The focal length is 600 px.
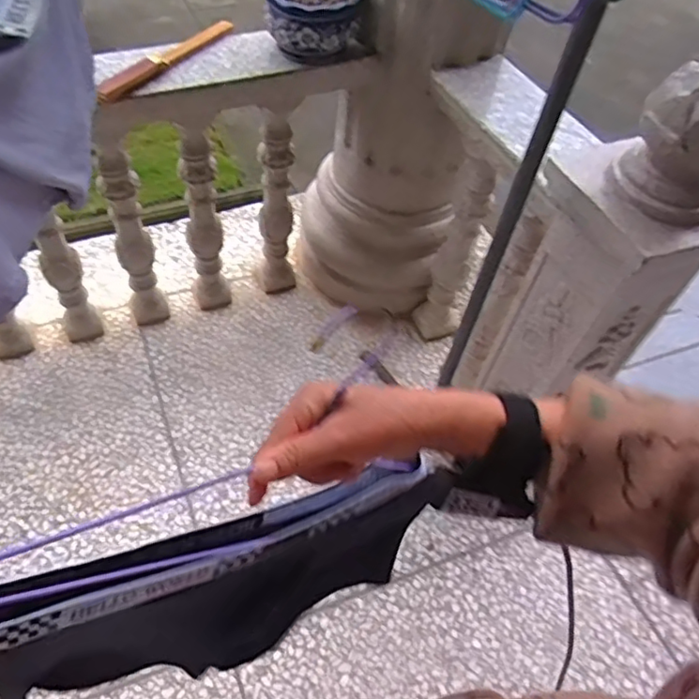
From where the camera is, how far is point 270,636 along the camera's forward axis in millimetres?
613

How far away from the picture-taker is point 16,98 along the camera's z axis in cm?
43.6

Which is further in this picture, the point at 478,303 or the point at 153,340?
the point at 153,340

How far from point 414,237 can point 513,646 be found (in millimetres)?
1010

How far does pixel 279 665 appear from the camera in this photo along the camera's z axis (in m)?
1.247

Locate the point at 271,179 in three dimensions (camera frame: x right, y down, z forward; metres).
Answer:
(-0.208, -0.447, 1.548)

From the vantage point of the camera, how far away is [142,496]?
4.619ft

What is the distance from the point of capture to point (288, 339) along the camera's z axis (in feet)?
5.739

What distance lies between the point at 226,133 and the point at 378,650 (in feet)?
7.468

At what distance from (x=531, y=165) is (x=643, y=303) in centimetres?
30.7

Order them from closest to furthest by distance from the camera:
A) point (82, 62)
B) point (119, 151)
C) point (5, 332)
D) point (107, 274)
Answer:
point (82, 62), point (119, 151), point (5, 332), point (107, 274)

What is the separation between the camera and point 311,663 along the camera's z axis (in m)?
1.254

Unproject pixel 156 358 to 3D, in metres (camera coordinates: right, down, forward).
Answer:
(-0.551, 0.026, 1.644)

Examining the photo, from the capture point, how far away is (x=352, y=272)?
1767 mm

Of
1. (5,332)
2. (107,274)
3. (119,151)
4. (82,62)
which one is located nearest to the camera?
(82,62)

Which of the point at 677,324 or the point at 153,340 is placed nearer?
the point at 153,340

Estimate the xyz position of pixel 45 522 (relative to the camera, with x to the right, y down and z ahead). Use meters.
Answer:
(-0.715, 0.405, 1.342)

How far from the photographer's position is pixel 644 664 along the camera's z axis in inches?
51.11

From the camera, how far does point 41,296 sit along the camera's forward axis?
5.484 ft

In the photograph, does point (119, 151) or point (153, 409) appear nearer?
point (119, 151)

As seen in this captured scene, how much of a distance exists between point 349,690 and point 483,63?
1.341 metres

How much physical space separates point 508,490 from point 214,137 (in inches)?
104.44

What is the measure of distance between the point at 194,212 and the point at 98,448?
659 mm
